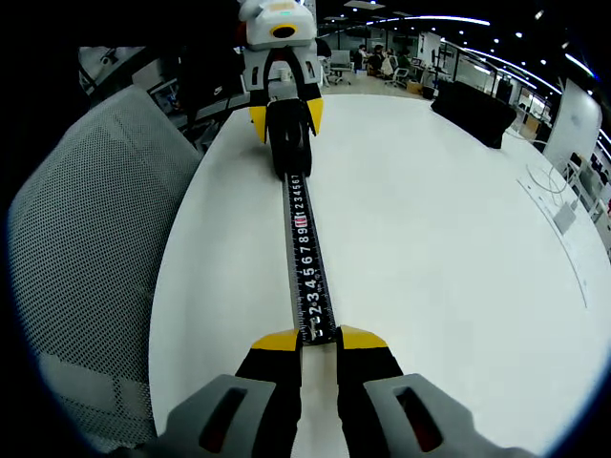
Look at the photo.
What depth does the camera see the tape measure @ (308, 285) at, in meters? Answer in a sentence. The depth of the tape measure @ (308, 285) is 0.138 m.
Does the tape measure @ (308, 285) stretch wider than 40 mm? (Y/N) N
